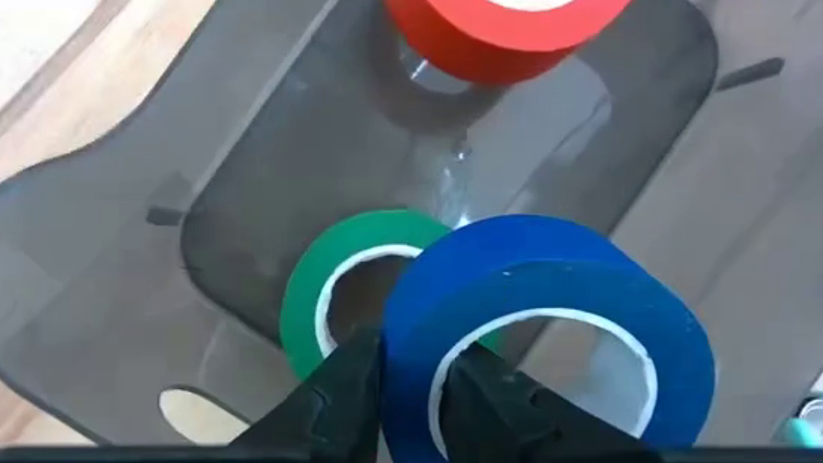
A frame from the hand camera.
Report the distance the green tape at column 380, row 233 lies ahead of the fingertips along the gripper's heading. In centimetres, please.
5.0 cm

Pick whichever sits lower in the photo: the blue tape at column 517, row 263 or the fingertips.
The fingertips

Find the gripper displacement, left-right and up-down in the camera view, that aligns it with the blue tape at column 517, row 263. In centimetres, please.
Right 1.7 cm, up 2.6 cm

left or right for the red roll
Right

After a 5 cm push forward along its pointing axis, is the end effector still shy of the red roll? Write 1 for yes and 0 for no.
0

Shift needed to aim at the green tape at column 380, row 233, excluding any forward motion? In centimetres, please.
Left 0.5 cm, up 1.1 cm

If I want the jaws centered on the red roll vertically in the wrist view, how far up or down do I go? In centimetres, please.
Up 6.8 cm

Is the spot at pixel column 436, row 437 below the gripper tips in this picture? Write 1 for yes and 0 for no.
1

